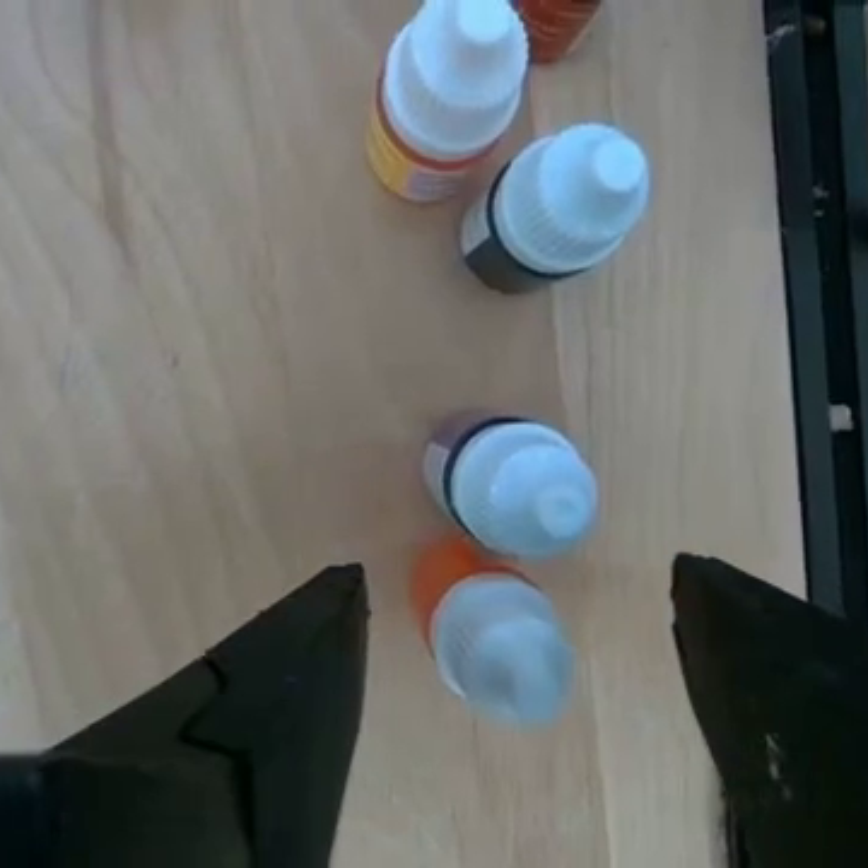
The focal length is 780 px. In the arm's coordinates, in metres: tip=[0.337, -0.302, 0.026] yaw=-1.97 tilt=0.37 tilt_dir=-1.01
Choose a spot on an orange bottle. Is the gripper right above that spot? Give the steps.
Orange bottle: at (493, 632)
Spot straight below the gripper: (514, 579)
Offset right in the image ≈ -0.006 m
Offset up in the image ≈ -0.004 m
Image right, in the arm's axes = (cos(yaw), sin(yaw)) = (cos(-1.97), sin(-1.97)) = (-0.389, -0.921)
Image up, in the arm's axes = (-sin(yaw), cos(yaw)) = (0.921, -0.389)
Move = offset right × image right + offset up × image up = -0.006 × (-0.389, -0.921) + (-0.004) × (0.921, -0.389) = (-0.001, 0.007) m
Goal = tip + move = (0.337, -0.302) + (-0.001, 0.007) = (0.336, -0.295) m
Distance to move = √((-0.001)² + 0.007²) = 0.007 m
Lined up (within 0.02 m)? 0.007 < 0.02, so yes
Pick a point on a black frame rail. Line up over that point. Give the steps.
Black frame rail: at (835, 362)
Spot straight below the gripper: (514, 579)
Offset right in the image ≈ 0.072 m
Offset up in the image ≈ 0.032 m
Image right, in the arm's axes = (cos(yaw), sin(yaw)) = (cos(-1.97), sin(-1.97)) = (-0.389, -0.921)
Image up, in the arm's axes = (-sin(yaw), cos(yaw)) = (0.921, -0.389)
Move = offset right × image right + offset up × image up = 0.072 × (-0.389, -0.921) + 0.032 × (0.921, -0.389) = (0.001, -0.079) m
Goal = tip + move = (0.337, -0.302) + (0.001, -0.079) = (0.338, -0.381) m
Distance to move = √(0.001² + (-0.079)²) = 0.079 m
Already lined up (within 0.02 m)? 0.079 ≥ 0.02, so no
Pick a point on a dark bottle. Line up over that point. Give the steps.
Dark bottle: at (550, 203)
Spot straight below the gripper: (514, 579)
Offset right in the image ≈ 0.000 m
Offset up in the image ≈ 0.048 m
Image right, in the arm's axes = (cos(yaw), sin(yaw)) = (cos(-1.97), sin(-1.97)) = (-0.389, -0.921)
Image up, in the arm's axes = (-sin(yaw), cos(yaw)) = (0.921, -0.389)
Move = offset right × image right + offset up × image up = 0.000 × (-0.389, -0.921) + 0.048 × (0.921, -0.389) = (0.044, -0.019) m
Goal = tip + move = (0.337, -0.302) + (0.044, -0.019) = (0.381, -0.321) m
Distance to move = √(0.044² + (-0.019)²) = 0.048 m
Already lined up (within 0.02 m)? 0.048 ≥ 0.02, so no
